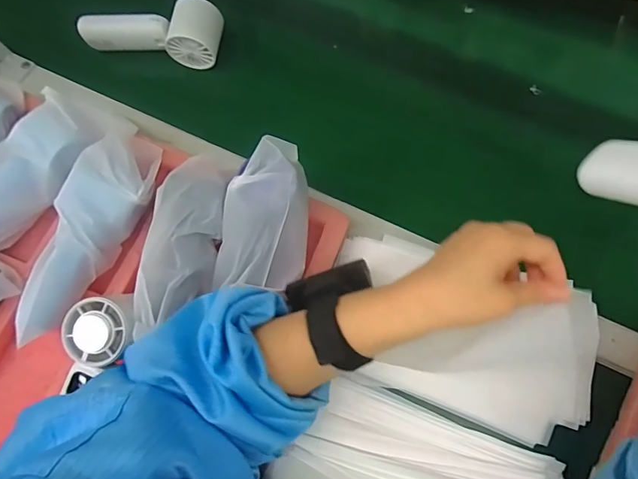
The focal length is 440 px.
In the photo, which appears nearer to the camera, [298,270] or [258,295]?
[258,295]

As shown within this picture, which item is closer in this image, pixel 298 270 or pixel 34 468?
pixel 34 468

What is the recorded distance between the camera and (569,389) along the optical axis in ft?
1.239

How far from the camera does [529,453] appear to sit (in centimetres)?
35.8

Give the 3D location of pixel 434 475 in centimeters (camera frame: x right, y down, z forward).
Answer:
(9.8, 19.8, 35.8)

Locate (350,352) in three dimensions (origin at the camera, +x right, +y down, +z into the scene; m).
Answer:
(0.024, 0.080, 0.308)

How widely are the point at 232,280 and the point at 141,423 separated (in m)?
0.147

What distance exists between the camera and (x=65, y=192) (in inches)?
15.83

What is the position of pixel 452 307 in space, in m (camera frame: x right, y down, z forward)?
(0.091, 0.046, 0.287)

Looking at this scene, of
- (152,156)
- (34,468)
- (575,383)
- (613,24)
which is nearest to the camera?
(34,468)

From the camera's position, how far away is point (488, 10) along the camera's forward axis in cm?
58.3

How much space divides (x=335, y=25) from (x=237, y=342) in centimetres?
45.2

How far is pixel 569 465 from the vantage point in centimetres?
35.9

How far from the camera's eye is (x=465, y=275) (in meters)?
0.293

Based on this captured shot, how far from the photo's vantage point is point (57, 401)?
0.972 feet

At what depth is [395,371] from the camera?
1.299 ft

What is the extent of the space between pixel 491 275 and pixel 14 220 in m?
0.427

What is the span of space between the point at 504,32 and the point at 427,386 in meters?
0.496

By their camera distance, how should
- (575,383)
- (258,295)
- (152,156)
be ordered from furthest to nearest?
(152,156)
(575,383)
(258,295)

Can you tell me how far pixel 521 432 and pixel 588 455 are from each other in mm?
56

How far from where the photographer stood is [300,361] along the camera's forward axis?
0.335 metres

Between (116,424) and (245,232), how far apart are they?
171 mm

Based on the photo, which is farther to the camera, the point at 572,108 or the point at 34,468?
the point at 572,108
